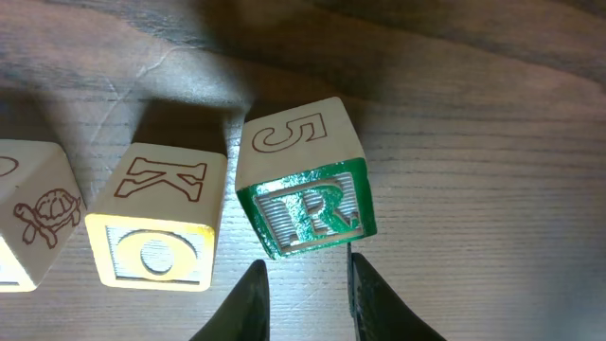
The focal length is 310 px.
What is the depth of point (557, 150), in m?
0.108
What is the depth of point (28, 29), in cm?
7.3
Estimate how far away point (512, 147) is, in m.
0.106
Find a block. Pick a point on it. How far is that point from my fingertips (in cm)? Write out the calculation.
Where the fingertips would meet: at (299, 281), depth ≈ 9.5 cm
Block: at (301, 176), depth ≈ 6.9 cm
Ahead = object depth − fingertip depth = 6.9 − 9.5 = -2.6 cm
Right of the fingertips ≈ 0.1 cm
Down from the fingertips ≈ -3.3 cm
Distance = √(ahead² + right² + down²) = √((-2.6)² + 0.1² + (-3.3)²) = 4.2 cm
